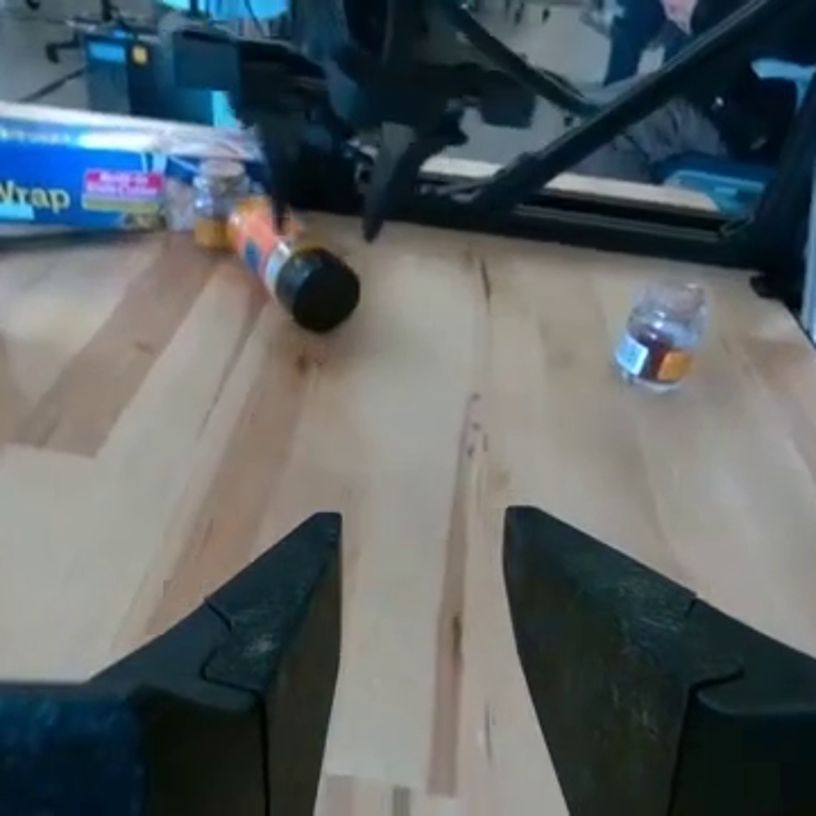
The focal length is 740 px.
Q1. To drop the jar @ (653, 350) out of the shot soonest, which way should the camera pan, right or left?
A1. left

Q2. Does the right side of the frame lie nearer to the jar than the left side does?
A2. yes

